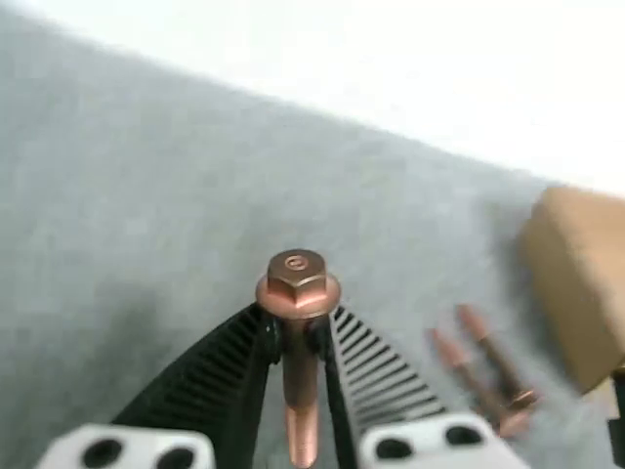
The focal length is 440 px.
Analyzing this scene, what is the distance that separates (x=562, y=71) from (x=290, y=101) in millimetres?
244

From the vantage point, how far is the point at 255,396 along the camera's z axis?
10.0 cm

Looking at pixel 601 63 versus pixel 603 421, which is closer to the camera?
pixel 603 421

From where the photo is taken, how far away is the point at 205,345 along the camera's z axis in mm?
104

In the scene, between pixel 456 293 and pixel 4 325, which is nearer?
pixel 4 325

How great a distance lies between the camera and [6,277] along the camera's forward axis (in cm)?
24.0

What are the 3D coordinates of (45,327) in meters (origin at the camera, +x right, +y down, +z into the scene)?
(-0.135, 0.046, 0.224)

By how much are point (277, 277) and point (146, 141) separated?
277 millimetres

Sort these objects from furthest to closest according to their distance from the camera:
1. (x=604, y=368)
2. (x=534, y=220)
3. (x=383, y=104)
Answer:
(x=383, y=104) → (x=534, y=220) → (x=604, y=368)

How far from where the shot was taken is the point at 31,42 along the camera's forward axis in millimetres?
412

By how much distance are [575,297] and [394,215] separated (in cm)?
13.1

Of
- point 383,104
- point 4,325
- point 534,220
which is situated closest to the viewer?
point 4,325

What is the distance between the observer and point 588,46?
1.212 ft

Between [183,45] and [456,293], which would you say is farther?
[183,45]

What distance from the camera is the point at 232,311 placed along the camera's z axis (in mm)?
249

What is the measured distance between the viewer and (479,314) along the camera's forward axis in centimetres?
27.8

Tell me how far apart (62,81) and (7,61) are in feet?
0.187

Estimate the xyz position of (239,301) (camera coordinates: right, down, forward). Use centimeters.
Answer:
(-4.2, 3.8, 25.4)

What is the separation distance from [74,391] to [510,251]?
0.289 m

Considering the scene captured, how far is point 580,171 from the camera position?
17.34 inches

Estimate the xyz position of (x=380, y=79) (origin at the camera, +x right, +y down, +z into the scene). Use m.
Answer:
(0.065, -0.151, 0.426)

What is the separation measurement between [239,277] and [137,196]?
96 millimetres

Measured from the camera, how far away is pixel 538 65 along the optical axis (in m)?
0.388
